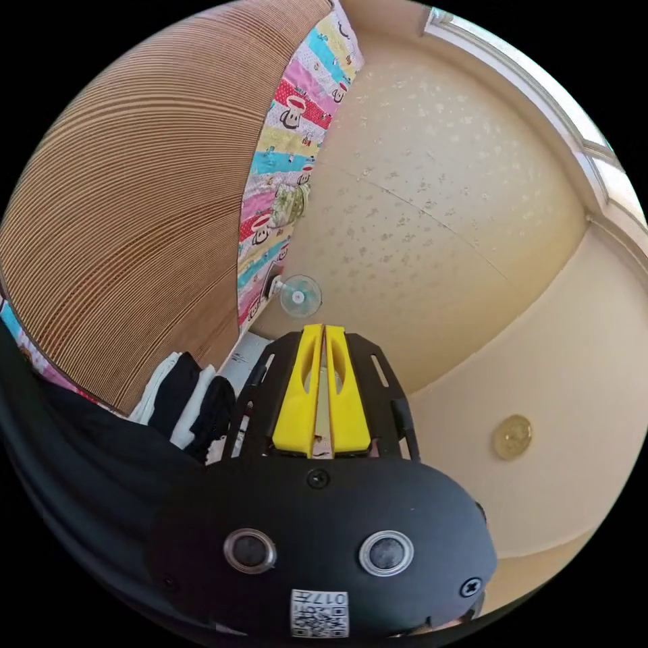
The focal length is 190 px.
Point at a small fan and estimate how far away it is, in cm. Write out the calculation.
Pixel: (300, 295)
Endpoints: (287, 279), (313, 314)
Span in pixels = √((313 − 287)² + (314 − 279)²) = 44 px
True span ≈ 33.1 cm
Depth = focal length × true span / span in pixels = 190 × 33.1 / 44 = 142.9 cm
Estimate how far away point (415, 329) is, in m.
1.686
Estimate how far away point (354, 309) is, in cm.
170.2
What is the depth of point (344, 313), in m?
1.761
